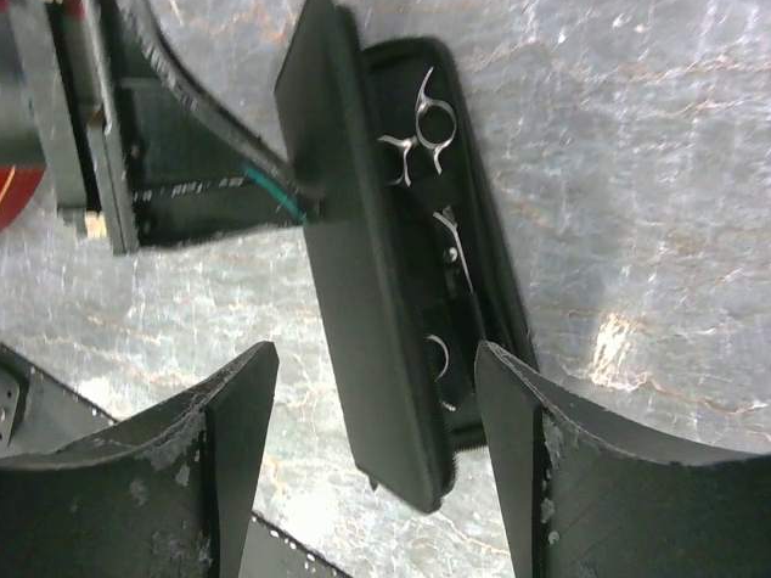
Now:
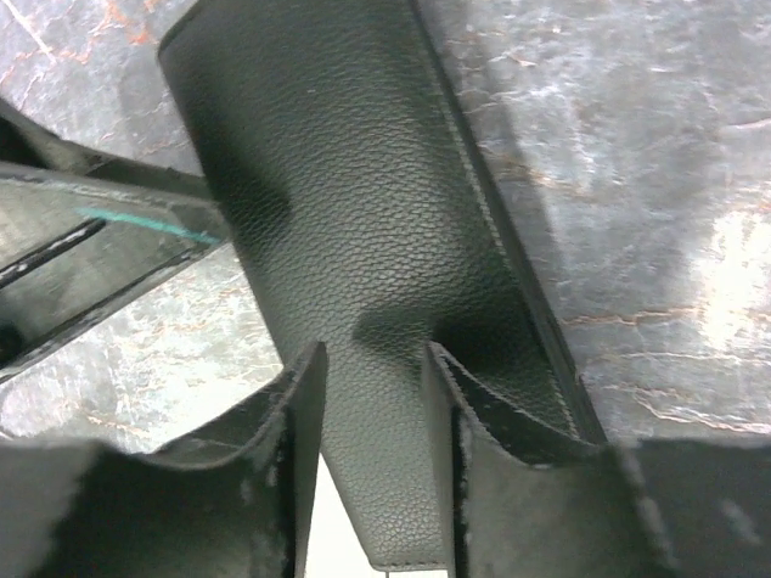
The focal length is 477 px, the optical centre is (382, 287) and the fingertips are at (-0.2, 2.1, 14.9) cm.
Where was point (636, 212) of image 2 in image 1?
[585, 252]
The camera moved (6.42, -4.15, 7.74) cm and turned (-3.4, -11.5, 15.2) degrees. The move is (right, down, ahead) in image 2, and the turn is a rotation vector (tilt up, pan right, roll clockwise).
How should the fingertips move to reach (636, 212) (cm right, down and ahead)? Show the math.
In image 1: (585, 252)
Lens distortion: small
Corrected for the turn = (585, 252) rotated by (3.4, 11.5, -15.2) degrees = (689, 146)
Disparity in y = 146 − 212 = -66 px
Pixels from centre = 146 − 287 = -141 px
Depth = (focal length × move down − pixels from centre × move ahead) / disparity = (477 × (-4.15) − (-141) × 7.74) / (-66) = (-1979.55 − (-1091.34)) / (-66) = -888.21 / (-66) = 13.5 cm
Right of the camera = (x − centre x) × depth / focal length = (636 − 382) × 13.5 / 477 = 7.2 cm
Down from the camera = (y − centre y) × depth / focal length = (212 − 287) × 13.5 / 477 = -2.1 cm
From the fingertips = (right, down, depth) − fingertips = (7.2, -2.1, 13.5) − (-0.2, 2.1, 14.9) = (7.4, -4.2, -1.4) cm
If I closed now, would that point be between the fingertips? no
